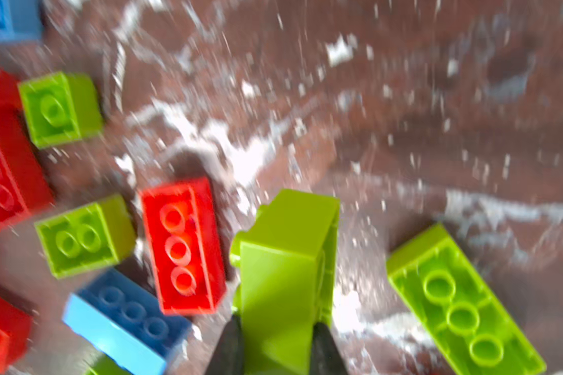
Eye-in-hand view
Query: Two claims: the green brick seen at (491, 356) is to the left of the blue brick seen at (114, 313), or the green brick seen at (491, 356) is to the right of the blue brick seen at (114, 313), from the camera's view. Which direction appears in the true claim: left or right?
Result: right
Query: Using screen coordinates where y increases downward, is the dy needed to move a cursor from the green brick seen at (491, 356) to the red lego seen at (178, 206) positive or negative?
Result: negative
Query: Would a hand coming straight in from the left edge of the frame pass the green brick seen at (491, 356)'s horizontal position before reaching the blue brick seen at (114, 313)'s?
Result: no
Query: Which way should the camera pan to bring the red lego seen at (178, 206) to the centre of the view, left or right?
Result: left
